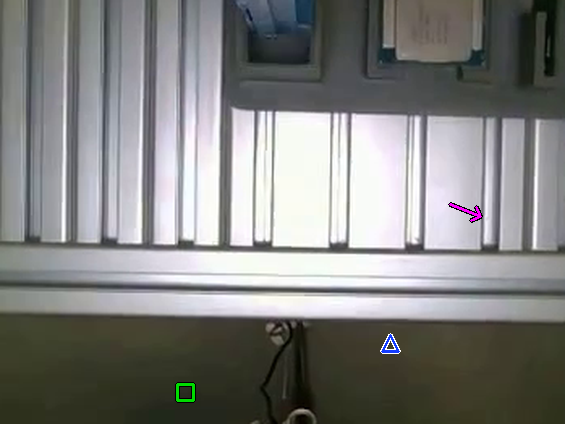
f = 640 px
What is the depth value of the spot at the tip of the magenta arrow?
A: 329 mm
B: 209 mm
A: 329 mm
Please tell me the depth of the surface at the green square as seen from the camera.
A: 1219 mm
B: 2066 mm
A: 1219 mm
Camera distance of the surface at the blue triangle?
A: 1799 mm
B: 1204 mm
B: 1204 mm
